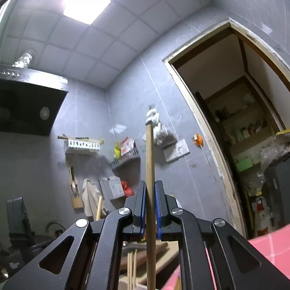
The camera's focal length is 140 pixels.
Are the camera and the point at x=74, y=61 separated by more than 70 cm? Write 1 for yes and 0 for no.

1

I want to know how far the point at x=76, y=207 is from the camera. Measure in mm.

740 mm

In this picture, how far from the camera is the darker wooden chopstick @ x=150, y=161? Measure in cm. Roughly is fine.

13 cm

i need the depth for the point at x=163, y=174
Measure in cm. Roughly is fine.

91 cm

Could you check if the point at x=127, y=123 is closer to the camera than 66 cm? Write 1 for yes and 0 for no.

0

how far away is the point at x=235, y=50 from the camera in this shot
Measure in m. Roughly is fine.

1.13 m

